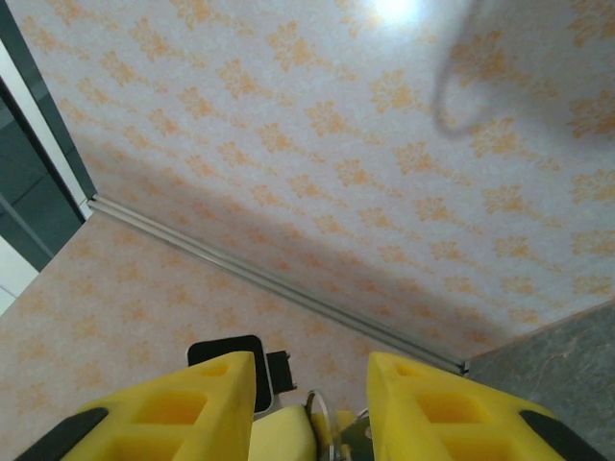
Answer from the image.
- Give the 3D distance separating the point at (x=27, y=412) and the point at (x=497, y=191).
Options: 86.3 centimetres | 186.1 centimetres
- 86.3 centimetres
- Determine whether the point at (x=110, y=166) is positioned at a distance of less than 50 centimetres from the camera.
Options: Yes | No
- No
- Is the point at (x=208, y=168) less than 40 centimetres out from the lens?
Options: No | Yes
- No
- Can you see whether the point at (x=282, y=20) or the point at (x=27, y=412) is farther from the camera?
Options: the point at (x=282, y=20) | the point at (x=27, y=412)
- the point at (x=27, y=412)
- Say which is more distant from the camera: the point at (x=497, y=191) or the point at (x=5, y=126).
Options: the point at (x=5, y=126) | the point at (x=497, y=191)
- the point at (x=5, y=126)
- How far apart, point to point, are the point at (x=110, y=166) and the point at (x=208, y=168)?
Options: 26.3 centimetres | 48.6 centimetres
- 26.3 centimetres
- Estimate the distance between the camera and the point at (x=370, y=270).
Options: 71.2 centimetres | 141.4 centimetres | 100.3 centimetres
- 71.2 centimetres
